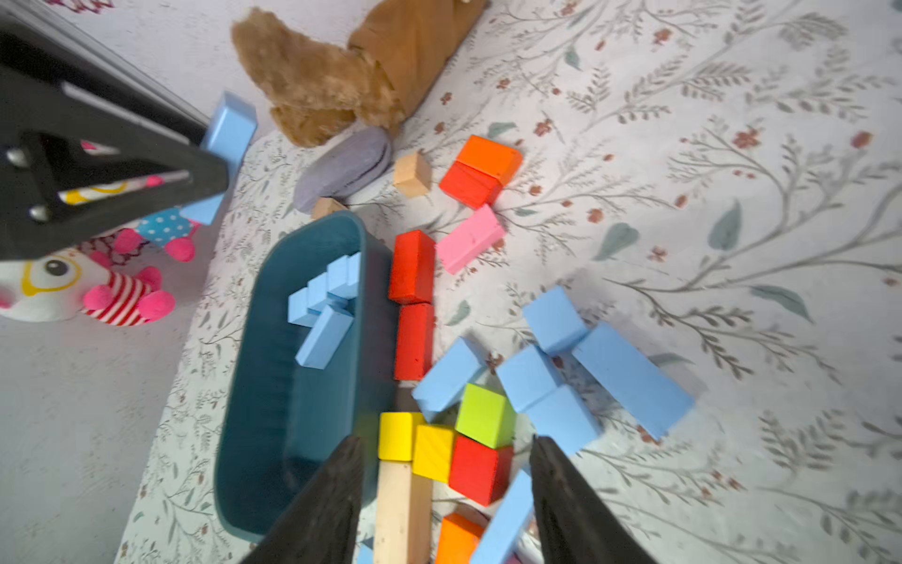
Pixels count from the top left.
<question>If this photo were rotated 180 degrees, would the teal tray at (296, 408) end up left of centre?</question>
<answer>No.</answer>
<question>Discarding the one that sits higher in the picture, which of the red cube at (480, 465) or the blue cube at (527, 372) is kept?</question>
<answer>The red cube.</answer>
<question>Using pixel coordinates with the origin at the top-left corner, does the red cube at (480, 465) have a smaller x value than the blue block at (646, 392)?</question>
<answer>Yes.</answer>
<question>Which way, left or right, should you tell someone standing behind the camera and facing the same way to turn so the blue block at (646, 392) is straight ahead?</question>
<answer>Right.</answer>
